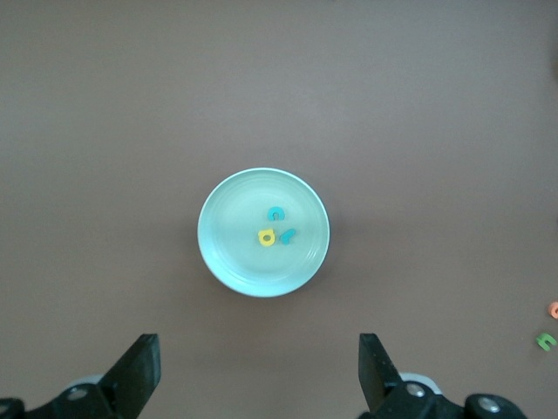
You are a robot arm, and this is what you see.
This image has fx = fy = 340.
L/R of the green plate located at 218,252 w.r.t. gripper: left
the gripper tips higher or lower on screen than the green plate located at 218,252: lower
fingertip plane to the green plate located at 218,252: 36.1 centimeters
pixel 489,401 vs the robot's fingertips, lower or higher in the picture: lower
